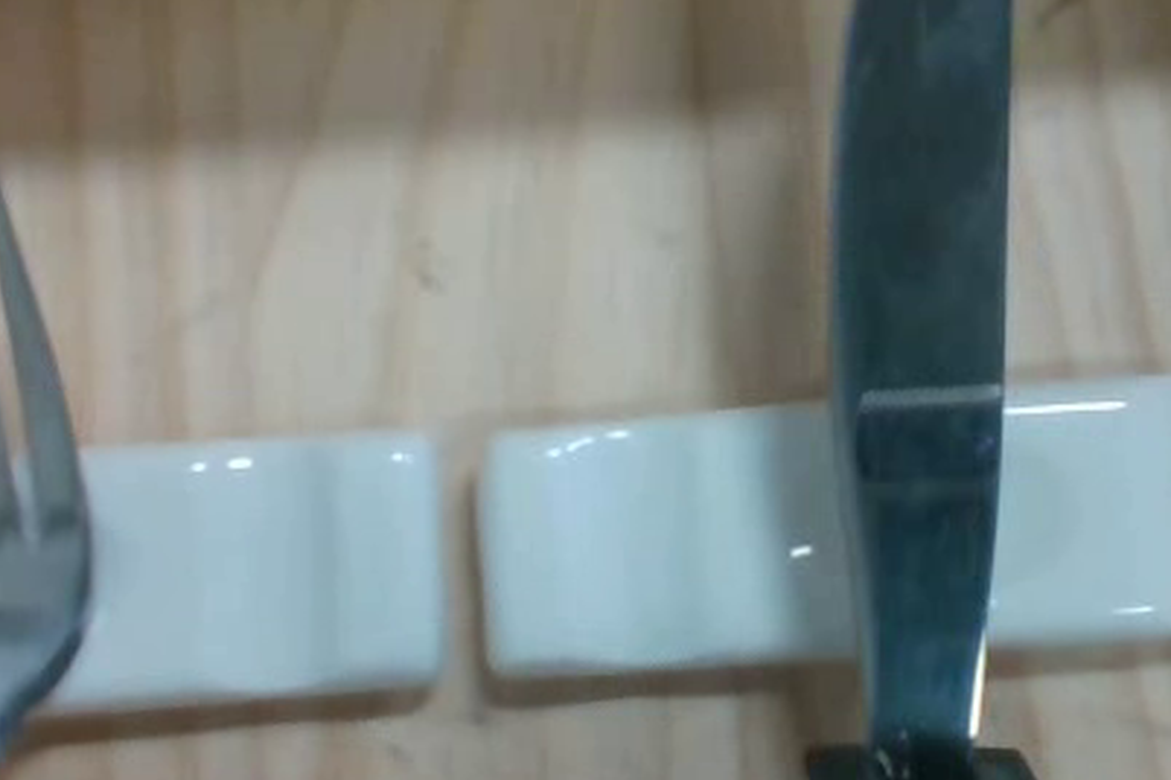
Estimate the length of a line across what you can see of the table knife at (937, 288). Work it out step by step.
True size ≈ 1.7 cm
Edges: (835, 287), (1004, 290)
Apparent size = √((1004 − 835)² + (290 − 287)²) = 169 px
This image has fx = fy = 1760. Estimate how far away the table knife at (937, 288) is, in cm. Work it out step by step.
Depth = focal length × true size / apparent size = 1760 × 1.7 / 169 = 17.7 cm
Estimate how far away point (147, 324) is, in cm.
24.0
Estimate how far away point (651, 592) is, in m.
0.223
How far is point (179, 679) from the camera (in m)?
0.222
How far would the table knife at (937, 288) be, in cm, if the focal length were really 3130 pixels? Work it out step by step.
Depth = focal length × true size / apparent size = 3130 × 1.7 / 169 = 31.5 cm
